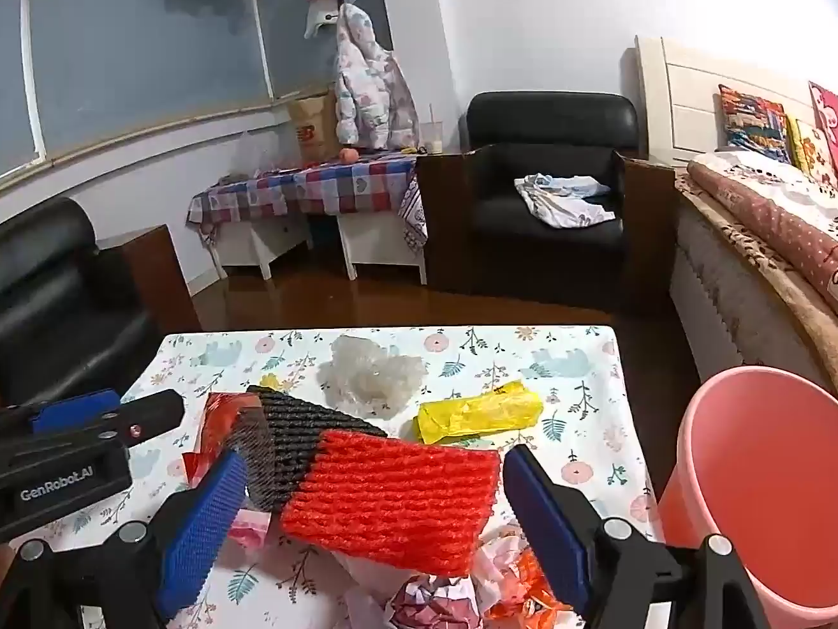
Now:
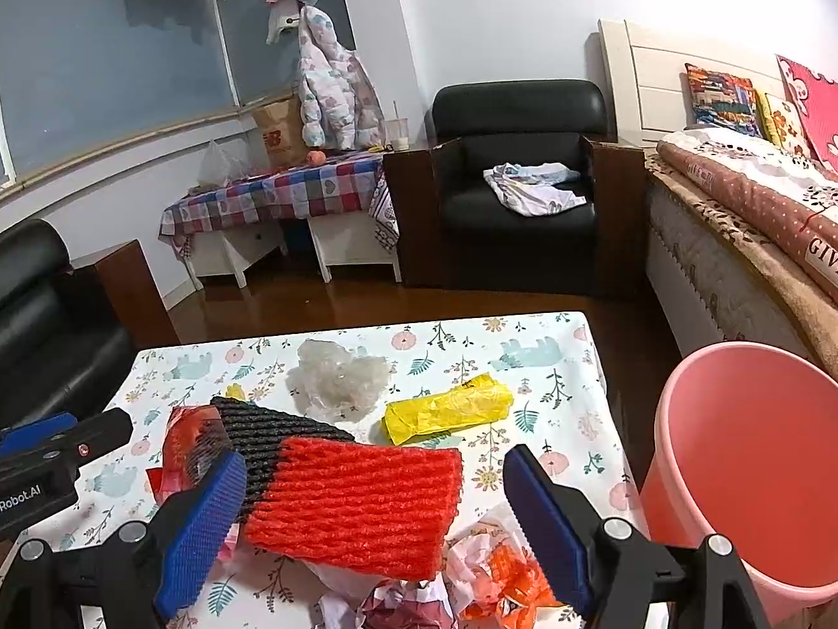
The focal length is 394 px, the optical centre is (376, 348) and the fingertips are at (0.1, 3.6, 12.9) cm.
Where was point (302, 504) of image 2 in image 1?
[340, 497]
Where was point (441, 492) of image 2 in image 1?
[481, 492]
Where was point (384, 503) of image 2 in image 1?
[423, 499]
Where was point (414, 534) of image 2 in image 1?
[453, 531]
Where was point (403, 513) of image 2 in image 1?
[442, 510]
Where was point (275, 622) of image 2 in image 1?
[296, 613]
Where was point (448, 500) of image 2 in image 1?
[487, 500]
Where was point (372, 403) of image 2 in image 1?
[403, 402]
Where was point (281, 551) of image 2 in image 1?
[317, 542]
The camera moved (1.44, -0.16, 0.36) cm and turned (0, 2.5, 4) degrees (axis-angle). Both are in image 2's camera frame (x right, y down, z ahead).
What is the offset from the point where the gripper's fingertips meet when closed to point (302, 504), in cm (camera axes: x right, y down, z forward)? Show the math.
Match in image 1: (340, 497)
Lens distortion: too large to triangulate
Depth ≈ 16.6 cm
Right of the camera ≈ -3.4 cm
Down from the camera ≈ 7.1 cm
Offset = (right, down, depth) − fingertips = (-3.4, 7.1, 16.6) − (0.1, 3.6, 12.9) = (-3.5, 3.5, 3.7) cm
Between the fingers? no
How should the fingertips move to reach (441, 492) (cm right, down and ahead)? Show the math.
Match in image 1: (481, 492)
Lens distortion: too large to triangulate
Depth ≈ 15.2 cm
Right of the camera ≈ 2.6 cm
Down from the camera ≈ 5.9 cm
Offset = (right, down, depth) − fingertips = (2.6, 5.9, 15.2) − (0.1, 3.6, 12.9) = (2.5, 2.3, 2.3) cm
Between the fingers? no
